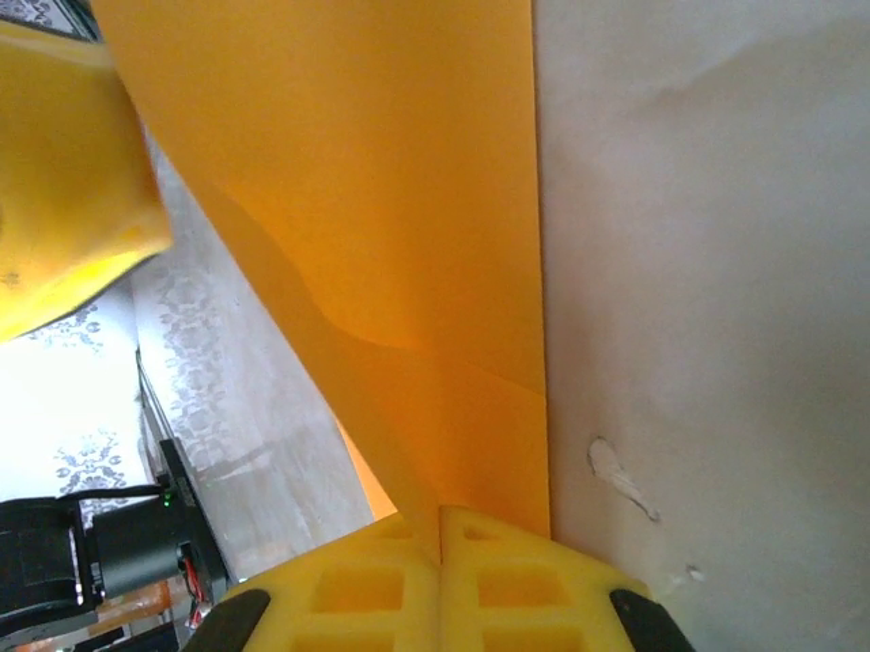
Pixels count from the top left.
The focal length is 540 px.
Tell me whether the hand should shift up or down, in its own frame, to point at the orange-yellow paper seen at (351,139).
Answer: up
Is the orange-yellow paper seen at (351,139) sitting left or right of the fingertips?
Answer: left
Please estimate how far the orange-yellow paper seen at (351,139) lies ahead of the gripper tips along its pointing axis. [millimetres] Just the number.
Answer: 23
